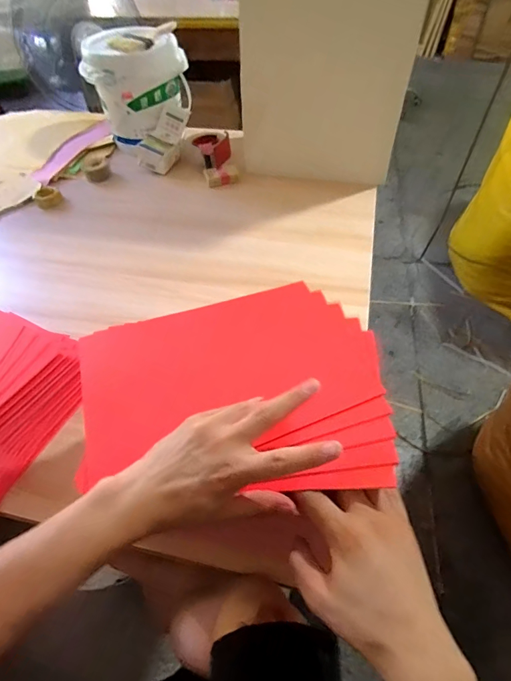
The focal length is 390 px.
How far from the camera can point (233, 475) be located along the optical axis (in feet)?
1.02

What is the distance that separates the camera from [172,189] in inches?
41.57

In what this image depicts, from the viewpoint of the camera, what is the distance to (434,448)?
140.9 centimetres

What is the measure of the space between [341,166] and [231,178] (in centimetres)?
28.9

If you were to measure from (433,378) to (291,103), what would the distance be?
1137 millimetres

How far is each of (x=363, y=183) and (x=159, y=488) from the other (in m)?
0.95

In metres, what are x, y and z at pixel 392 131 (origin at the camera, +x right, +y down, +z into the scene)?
(0.333, -0.506, 0.948)

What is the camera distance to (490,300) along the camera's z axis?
175.4cm

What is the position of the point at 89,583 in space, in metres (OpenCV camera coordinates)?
(-0.431, 0.633, 1.019)

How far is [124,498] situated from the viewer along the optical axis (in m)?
0.32

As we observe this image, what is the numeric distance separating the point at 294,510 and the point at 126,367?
0.818 feet

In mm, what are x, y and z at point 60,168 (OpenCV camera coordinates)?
(-563, -498, 1130)

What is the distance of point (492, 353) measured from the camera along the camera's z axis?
63.73 inches

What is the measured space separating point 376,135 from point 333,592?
998 mm

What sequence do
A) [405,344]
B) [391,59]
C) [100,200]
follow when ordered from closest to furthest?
[391,59] → [100,200] → [405,344]

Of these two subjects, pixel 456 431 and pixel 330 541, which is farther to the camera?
pixel 456 431

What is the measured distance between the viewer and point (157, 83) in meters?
1.05

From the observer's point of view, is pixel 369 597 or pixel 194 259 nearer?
pixel 369 597

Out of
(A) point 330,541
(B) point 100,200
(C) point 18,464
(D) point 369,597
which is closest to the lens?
(D) point 369,597

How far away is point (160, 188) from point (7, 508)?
2.747 feet

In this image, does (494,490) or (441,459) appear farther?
(441,459)

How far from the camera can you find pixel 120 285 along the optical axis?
842 millimetres

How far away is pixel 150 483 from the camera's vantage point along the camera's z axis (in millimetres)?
320
